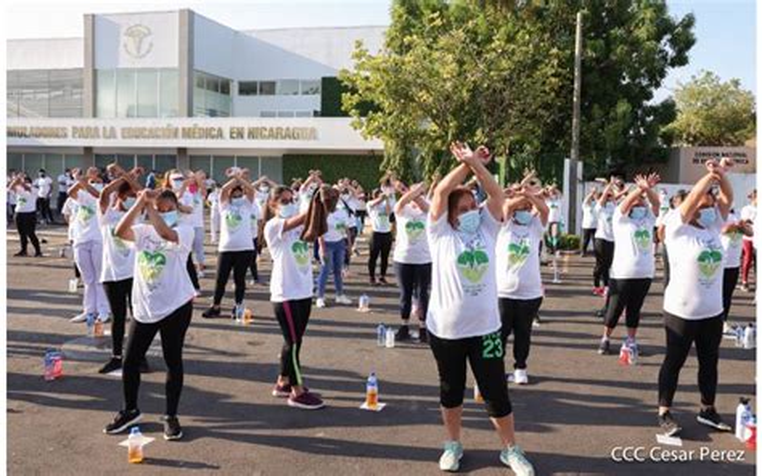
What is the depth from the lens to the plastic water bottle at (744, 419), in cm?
577.7
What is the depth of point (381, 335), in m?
8.883
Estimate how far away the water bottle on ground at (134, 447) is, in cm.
525.0
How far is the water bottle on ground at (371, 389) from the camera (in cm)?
644.1
